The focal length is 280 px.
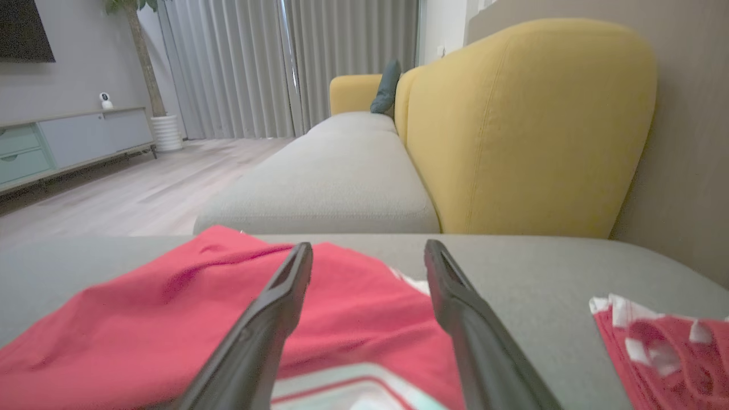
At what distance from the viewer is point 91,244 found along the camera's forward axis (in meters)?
0.427

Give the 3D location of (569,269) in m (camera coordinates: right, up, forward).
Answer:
(0.239, -0.048, 0.324)

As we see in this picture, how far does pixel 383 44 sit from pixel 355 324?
12.015ft

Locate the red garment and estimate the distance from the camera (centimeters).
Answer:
[170,318], 23.5 centimeters

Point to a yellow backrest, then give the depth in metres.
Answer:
[530,126], 0.437 metres

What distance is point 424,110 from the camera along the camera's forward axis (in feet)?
3.004

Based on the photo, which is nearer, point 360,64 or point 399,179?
point 399,179

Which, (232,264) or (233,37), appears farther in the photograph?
(233,37)

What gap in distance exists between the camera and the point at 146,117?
2611mm

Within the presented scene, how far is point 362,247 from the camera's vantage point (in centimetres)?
37.8

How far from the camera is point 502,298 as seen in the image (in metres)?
0.275

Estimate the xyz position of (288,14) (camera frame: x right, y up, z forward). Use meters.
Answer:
(-0.852, 2.377, 3.067)

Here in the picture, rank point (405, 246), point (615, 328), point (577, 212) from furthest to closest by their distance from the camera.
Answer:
point (577, 212)
point (405, 246)
point (615, 328)

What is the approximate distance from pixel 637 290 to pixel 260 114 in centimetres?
394.2

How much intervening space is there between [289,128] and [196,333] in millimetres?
3759

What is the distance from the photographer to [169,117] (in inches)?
115.74

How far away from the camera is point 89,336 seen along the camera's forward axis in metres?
0.225

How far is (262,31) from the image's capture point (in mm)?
3151

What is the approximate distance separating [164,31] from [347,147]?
12.273 feet
